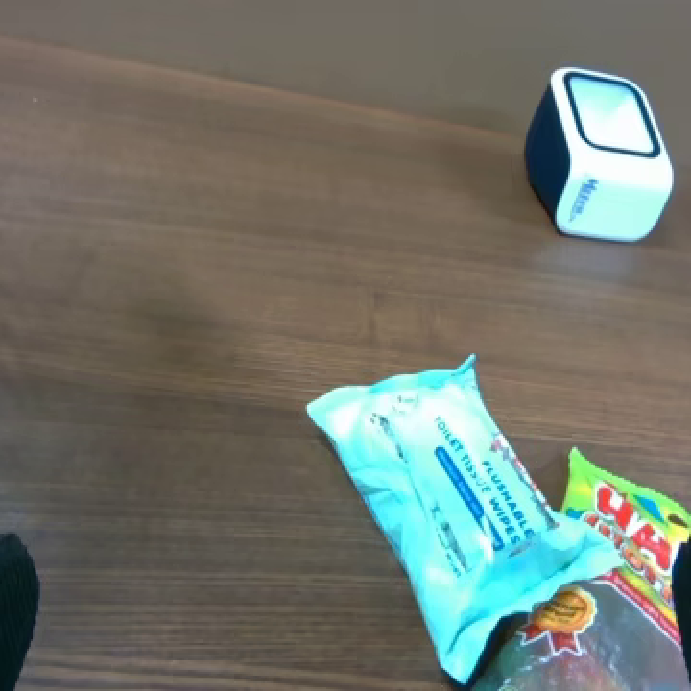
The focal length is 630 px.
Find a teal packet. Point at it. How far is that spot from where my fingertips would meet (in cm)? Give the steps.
Where the fingertips would meet: pixel (353, 567), depth ~ 9.5 cm
Teal packet: pixel (492, 549), depth ~ 22.0 cm
Ahead = object depth - fingertip depth = 22.0 - 9.5 = 12.5 cm
Right of the fingertips ~ 4.8 cm
Down from the fingertips ~ 3.8 cm
Straight-line distance = sqrt(ahead**2 + right**2 + down**2) = sqrt(12.5**2 + 4.8**2 + 3.8**2) = 13.9 cm
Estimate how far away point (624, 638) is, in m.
0.218
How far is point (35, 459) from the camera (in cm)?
25.4
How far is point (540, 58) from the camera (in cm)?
56.4
